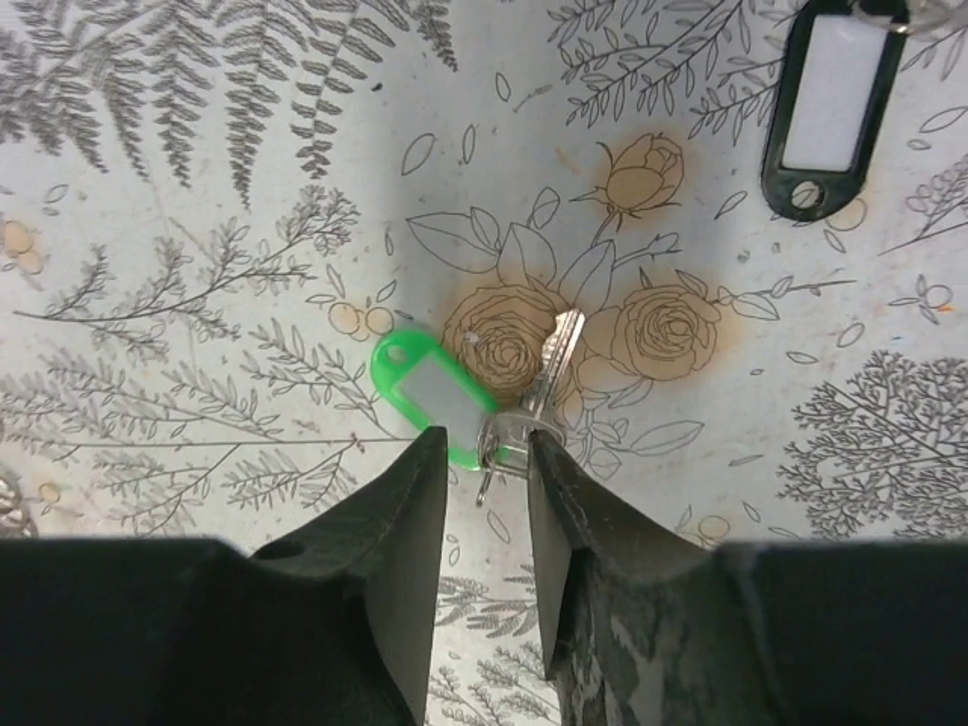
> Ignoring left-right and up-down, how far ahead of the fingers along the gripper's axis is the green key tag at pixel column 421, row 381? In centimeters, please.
2.3 cm from the fingertips.
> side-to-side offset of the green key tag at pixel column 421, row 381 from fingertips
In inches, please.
0.7 in to the left to line up with the green key tag at pixel column 421, row 381.
